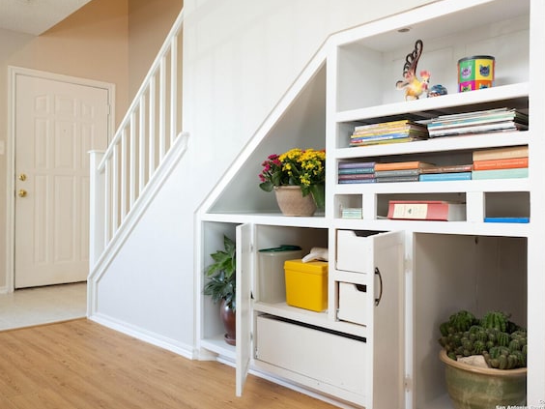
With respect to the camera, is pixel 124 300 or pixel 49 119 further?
pixel 49 119

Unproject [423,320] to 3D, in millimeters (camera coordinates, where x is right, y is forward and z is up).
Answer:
(570, 2014, -437)

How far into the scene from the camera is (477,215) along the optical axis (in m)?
1.77

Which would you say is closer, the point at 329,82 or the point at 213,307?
the point at 329,82

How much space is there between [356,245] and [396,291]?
270mm

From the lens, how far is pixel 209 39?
9.19 ft

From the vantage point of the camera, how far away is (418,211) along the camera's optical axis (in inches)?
76.9

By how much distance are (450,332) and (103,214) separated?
269 cm

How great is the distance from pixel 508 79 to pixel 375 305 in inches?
41.2

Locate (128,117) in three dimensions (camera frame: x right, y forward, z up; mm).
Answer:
(-944, 3481, 568)

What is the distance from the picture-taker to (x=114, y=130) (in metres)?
5.40

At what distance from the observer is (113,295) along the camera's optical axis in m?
3.53

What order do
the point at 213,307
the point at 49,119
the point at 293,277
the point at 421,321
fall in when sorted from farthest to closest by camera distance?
the point at 49,119 → the point at 213,307 → the point at 293,277 → the point at 421,321

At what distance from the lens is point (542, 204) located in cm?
160

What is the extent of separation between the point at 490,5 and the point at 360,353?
4.38ft

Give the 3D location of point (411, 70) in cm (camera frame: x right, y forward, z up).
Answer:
(54, 208, 52)

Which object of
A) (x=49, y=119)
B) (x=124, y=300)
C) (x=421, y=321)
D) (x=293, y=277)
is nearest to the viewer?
(x=421, y=321)

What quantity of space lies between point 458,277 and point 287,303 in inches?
29.8

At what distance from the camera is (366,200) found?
82.1 inches

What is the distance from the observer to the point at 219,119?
8.97 ft

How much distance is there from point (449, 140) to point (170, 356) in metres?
1.88

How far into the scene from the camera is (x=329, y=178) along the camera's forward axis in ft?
7.21
